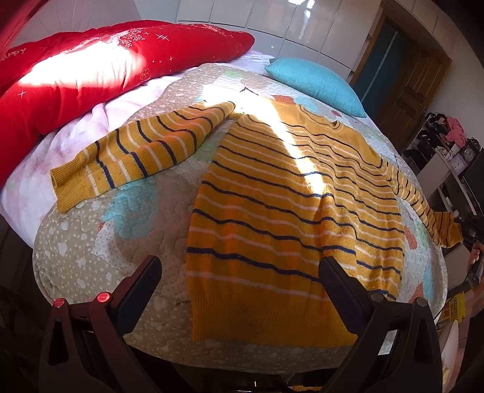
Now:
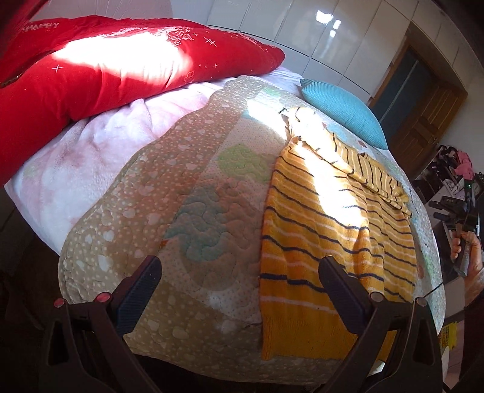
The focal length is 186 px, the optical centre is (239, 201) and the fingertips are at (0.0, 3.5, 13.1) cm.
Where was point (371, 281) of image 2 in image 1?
[336, 254]
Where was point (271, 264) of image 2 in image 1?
[196, 238]
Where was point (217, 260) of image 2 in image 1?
[145, 237]
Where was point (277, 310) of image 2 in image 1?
[202, 286]
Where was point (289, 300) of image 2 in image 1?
[217, 276]
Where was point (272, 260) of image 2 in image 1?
[198, 233]
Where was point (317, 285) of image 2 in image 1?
[256, 259]
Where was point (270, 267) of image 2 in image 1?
[195, 240]
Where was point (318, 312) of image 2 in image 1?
[257, 290]
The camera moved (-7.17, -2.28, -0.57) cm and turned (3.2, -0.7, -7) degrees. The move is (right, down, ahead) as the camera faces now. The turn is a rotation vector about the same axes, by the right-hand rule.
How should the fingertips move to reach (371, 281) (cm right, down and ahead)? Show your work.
Same point in image 1: (336, 254)
Lens distortion: too large to triangulate
Depth by eye: about 18.3 cm
Right of the camera: about 17.4 cm
Down from the camera: about 10.5 cm
From the fingertips = (right, down, depth) - fingertips = (17.4, 10.5, 18.3) - (0.0, 3.5, 13.1) = (17.4, 7.0, 5.2) cm
Between the fingers? no
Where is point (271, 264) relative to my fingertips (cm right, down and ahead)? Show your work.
Same point in image 1: (196, 238)
Lens distortion: small
Without the rotation = (196, 238) rotated by (-3.2, 0.7, 7) degrees = (193, 243)
Disparity in x = 193 - 271 = -78 px
Pixels from centre = 193 - 239 = -46 px
Depth = (focal length * move right - pixels from centre * move ahead) / disparity = (186 * (-7.17) - (-46) * (-0.57)) / (-78) = (-1333.62 - 26.22) / (-78) = -1359.84 / (-78) = 17.4 cm
Right of the camera: about 3.1 cm
Down from the camera: about 6.2 cm
From the fingertips = (right, down, depth) - fingertips = (3.1, 6.2, 17.4) - (0.0, 3.5, 13.1) = (3.1, 2.7, 4.3) cm
Between the fingers? no
